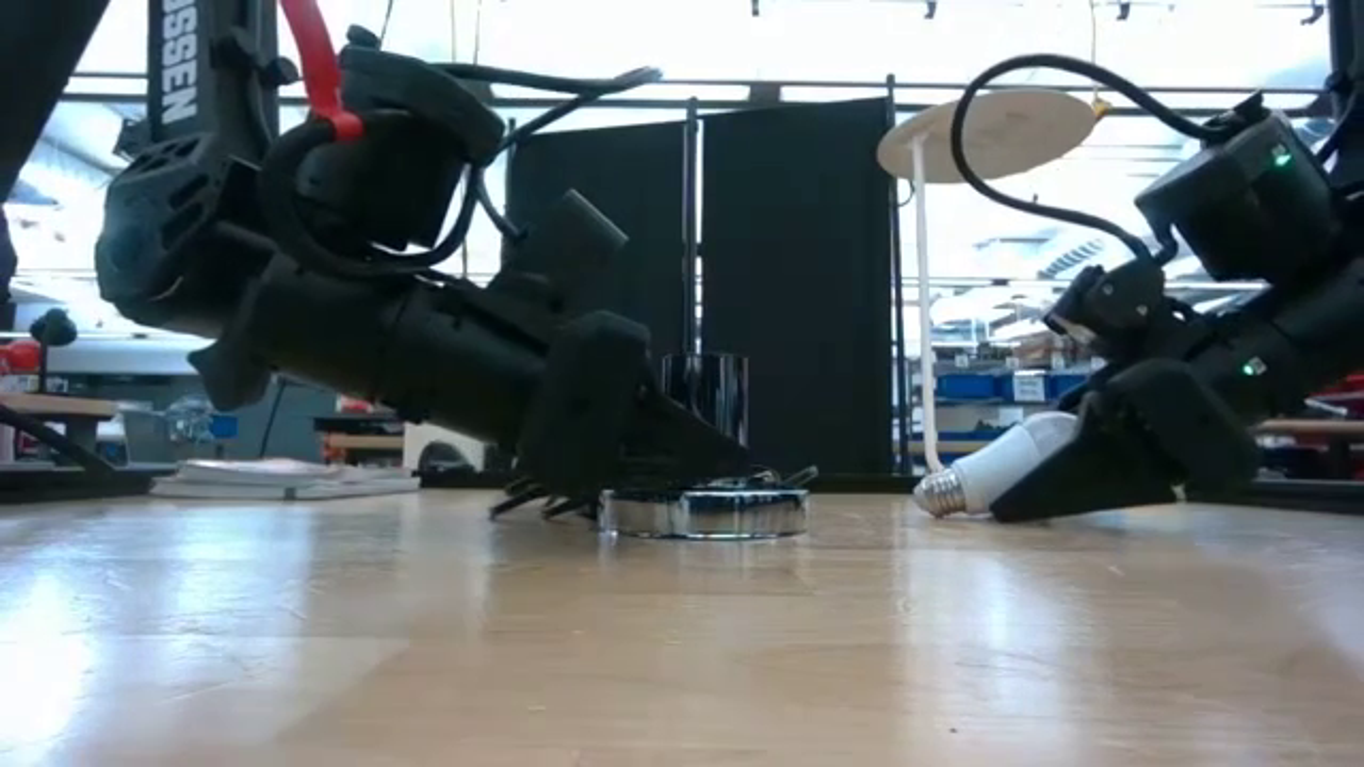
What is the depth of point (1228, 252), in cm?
33.8
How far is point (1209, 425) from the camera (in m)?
0.28
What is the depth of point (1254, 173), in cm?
32.0
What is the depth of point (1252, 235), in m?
0.33
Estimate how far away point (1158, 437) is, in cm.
29.1
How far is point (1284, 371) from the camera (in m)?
0.33
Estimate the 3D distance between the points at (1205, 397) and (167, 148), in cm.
44.2
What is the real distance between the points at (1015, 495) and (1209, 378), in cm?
10.7
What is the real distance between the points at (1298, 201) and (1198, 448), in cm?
13.5
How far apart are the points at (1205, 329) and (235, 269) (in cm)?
44.4
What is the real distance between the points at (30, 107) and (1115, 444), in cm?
57.9
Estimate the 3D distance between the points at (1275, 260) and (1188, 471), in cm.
13.3
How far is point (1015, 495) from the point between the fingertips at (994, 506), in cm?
4.4
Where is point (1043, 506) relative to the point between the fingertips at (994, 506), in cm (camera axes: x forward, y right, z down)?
-4.9, 0.3, -0.9
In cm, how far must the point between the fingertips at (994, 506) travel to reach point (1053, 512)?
5.2
